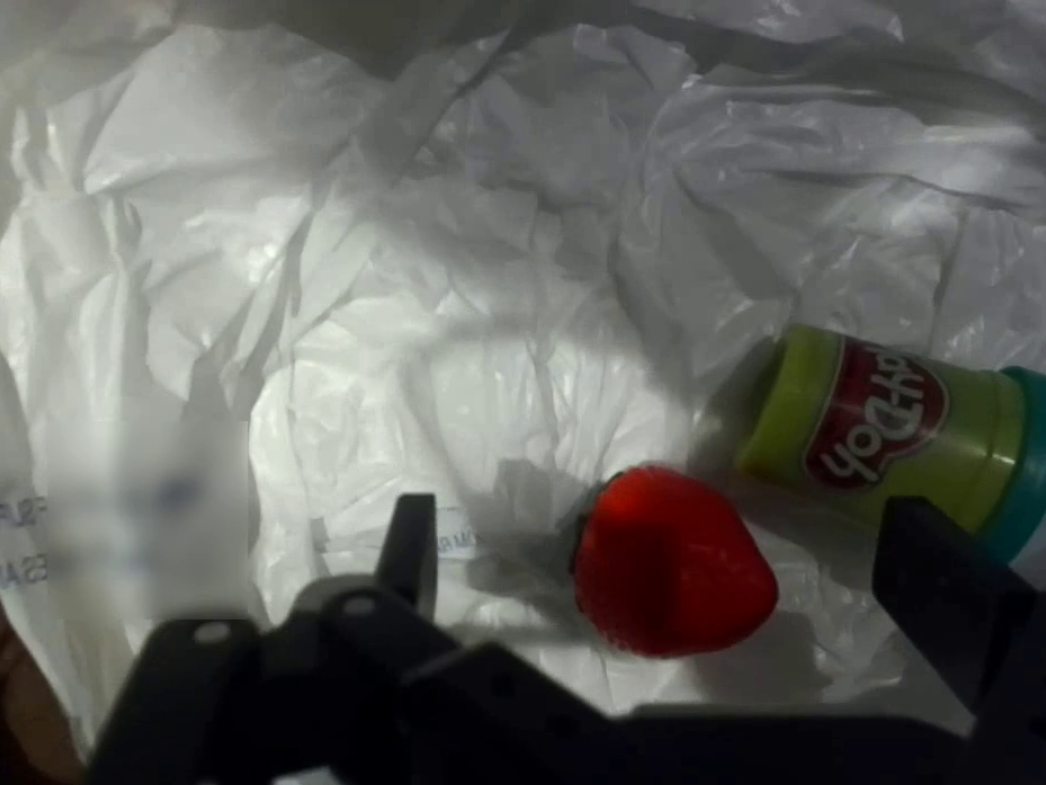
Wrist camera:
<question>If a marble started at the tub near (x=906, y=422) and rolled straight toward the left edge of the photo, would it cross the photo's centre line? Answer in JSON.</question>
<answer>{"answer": "yes"}</answer>
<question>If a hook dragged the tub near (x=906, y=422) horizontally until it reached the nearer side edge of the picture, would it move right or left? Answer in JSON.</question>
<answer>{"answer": "right"}</answer>
